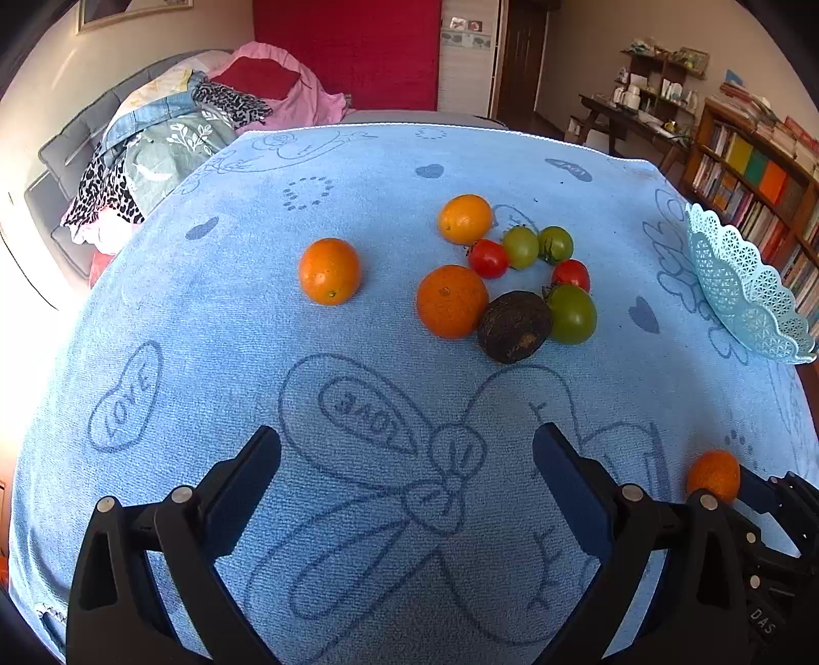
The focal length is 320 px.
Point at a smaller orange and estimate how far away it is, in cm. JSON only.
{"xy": [328, 266], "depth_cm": 16.4}
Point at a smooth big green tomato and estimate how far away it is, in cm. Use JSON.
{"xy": [573, 310], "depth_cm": 15.7}
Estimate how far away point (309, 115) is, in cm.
125.3
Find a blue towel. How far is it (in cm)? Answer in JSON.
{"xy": [408, 532], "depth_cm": 11.4}
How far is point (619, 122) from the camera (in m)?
1.320
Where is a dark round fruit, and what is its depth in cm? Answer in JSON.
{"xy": [516, 324], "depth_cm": 14.4}
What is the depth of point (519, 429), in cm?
14.3
